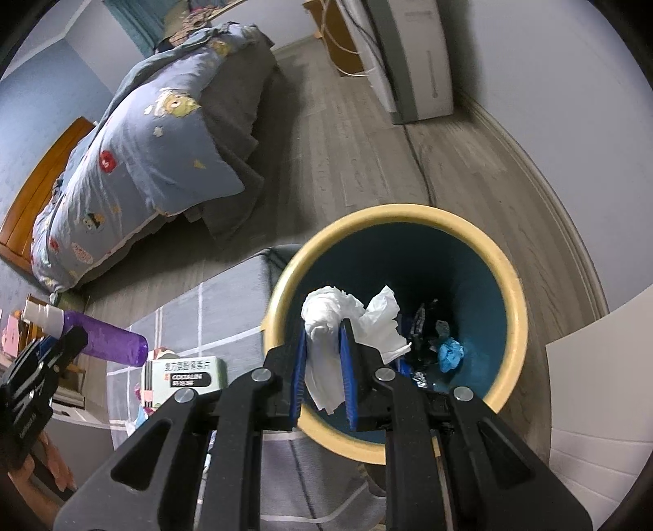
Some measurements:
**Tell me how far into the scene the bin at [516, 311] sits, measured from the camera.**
around 17.1 cm

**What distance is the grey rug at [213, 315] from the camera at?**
around 33.7 cm

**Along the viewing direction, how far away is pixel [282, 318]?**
around 25.9 cm

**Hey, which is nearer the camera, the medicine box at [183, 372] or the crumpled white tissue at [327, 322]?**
the crumpled white tissue

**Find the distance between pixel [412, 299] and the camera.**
around 37.8 cm

